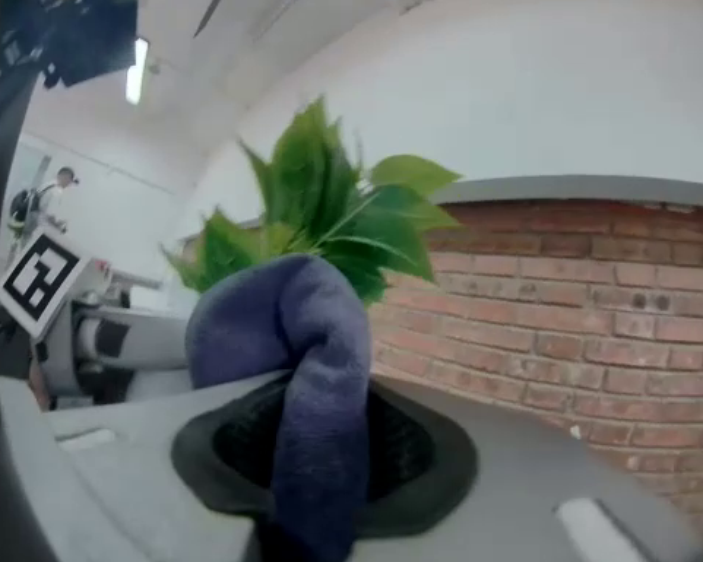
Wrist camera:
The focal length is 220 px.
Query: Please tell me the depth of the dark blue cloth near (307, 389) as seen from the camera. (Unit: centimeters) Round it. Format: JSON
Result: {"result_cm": 9}
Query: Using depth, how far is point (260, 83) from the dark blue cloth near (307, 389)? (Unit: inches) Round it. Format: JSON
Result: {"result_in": 107}
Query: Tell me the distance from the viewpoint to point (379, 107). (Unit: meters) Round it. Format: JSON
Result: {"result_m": 0.70}
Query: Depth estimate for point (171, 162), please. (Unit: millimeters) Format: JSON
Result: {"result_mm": 2216}
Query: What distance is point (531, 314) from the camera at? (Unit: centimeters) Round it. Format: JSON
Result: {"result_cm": 46}
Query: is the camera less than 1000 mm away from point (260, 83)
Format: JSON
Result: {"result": false}
